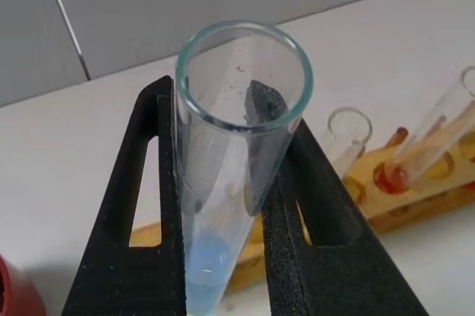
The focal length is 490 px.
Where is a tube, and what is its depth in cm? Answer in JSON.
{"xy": [473, 95], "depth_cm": 20.8}
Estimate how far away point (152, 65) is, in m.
0.47
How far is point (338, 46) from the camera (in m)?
0.47
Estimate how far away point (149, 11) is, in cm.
41.6
